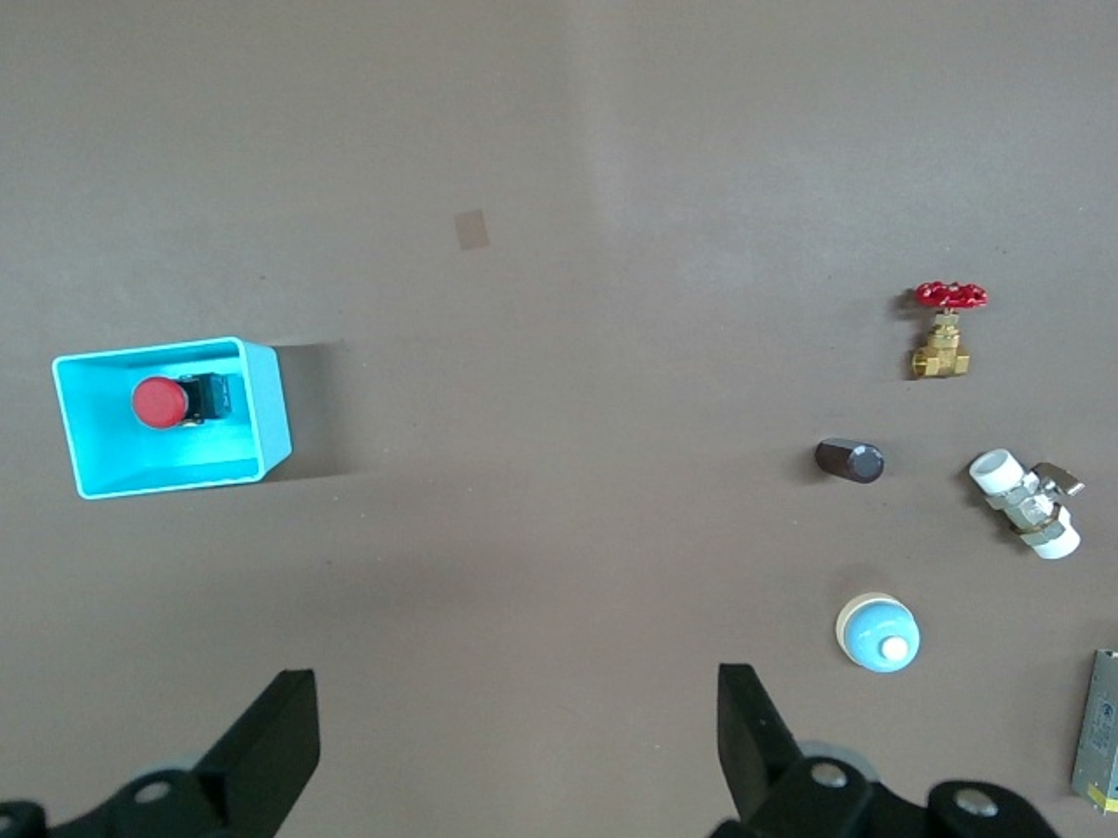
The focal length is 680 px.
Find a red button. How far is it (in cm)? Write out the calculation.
Location: (161, 405)
Edge pixels: (133, 403), (187, 403)
Apparent size = 187 − 133 = 54 px
Actual size ≈ 3.9 cm
Distance = focal length × actual size / apparent size = 680 × 3.9 / 54 = 49.1 cm
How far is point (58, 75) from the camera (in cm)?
53.7
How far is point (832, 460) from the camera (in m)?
0.53
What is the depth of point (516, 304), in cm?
55.4
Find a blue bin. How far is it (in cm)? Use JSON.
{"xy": [123, 458], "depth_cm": 54.9}
